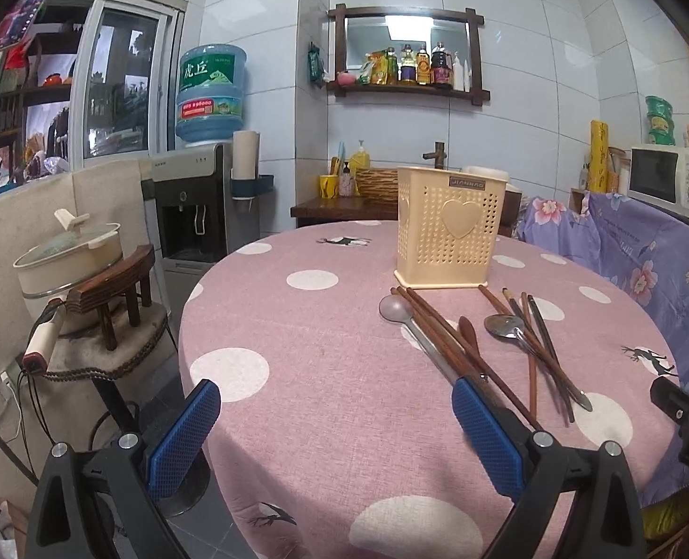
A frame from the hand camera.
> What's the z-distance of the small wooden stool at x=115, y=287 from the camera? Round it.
About 0.36 m from the camera.
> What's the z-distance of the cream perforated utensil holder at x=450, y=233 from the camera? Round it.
About 0.35 m from the camera.
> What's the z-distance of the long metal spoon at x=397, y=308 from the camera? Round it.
About 0.29 m from the camera.
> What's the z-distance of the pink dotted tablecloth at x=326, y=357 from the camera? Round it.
About 0.24 m from the camera.
